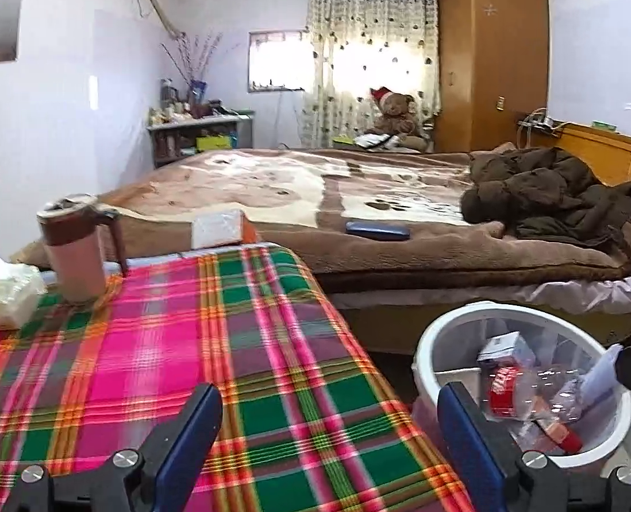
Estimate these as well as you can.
Question: how far away is the white trash bin @ 615,433 from the camera in this shot
Answer: around 0.190 m

Question: Range to the red label @ 506,387?
Answer: around 0.301 m

Question: Please tell me whether the brown coat @ 552,198 or the orange-white box @ 222,229 is farther from the camera.
Answer: the brown coat

Question: Distance, the brown coat @ 552,198 to the plaid-covered table @ 150,387?
Answer: around 0.962 m

Question: Say how far the point at 387,82 is from the orange-white box @ 222,229.
Answer: around 2.382 m

Question: Report the point-to-point distance between the red label @ 506,387 and the white trash bin @ 615,433.
Answer: around 0.129 m

